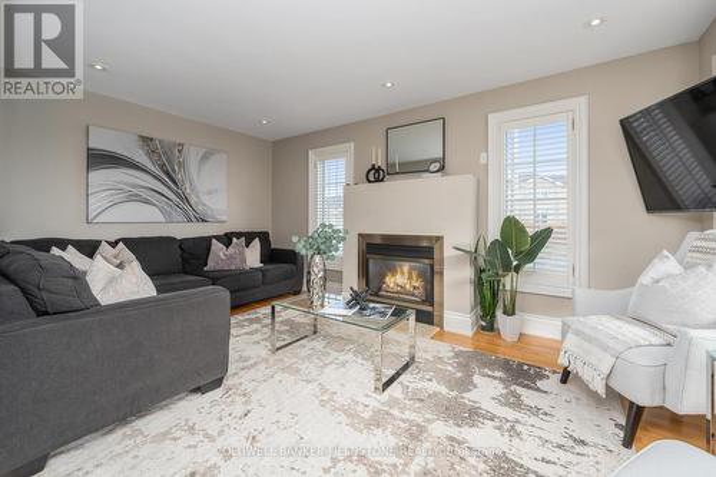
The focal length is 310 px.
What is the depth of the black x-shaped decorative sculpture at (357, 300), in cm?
243.9
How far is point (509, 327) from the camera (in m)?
2.881
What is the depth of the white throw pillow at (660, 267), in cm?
192.4
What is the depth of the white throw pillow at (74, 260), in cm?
260.1
